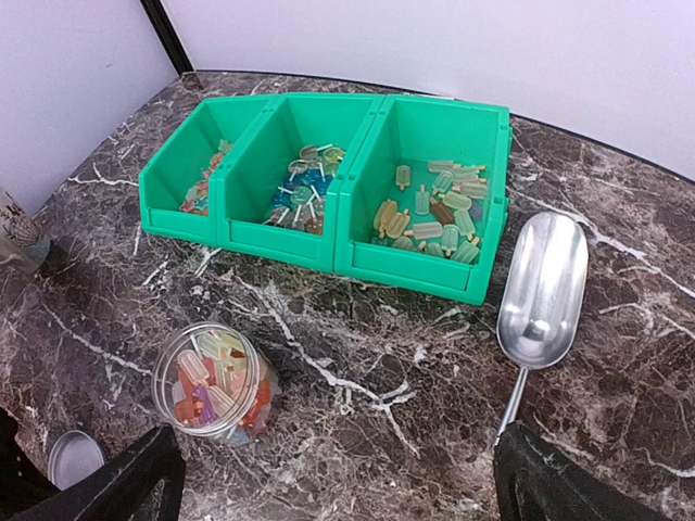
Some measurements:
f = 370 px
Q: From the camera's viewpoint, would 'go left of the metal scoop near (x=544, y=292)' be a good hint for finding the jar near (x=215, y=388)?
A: Yes
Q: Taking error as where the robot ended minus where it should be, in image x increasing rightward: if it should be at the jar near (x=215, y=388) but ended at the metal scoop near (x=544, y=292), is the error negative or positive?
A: Positive
